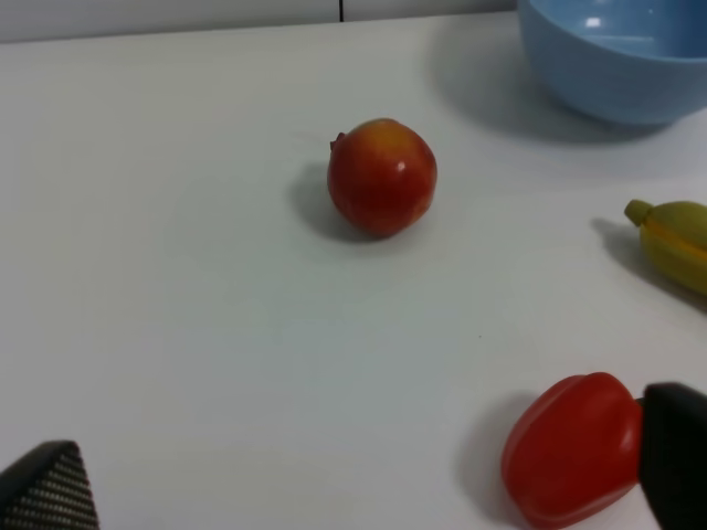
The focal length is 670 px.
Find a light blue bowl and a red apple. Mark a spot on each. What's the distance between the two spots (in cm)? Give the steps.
Light blue bowl: pixel (619, 60), depth ≈ 43.5 cm
Red apple: pixel (382, 176), depth ≈ 42.4 cm
Difference across the image ≈ 17.0 cm
Depth difference = 43.5 - 42.4 = 1.1 cm
Distance = sqrt(difference across the image^2 + depth difference^2) = sqrt(17.0^2 + 1.1^2) = 17.0 cm
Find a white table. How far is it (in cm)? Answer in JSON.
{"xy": [198, 320], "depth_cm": 41.6}
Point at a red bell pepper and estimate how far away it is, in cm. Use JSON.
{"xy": [571, 448], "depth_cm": 31.0}
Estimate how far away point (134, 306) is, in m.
0.424
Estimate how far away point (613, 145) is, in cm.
52.7
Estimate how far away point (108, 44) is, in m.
0.618
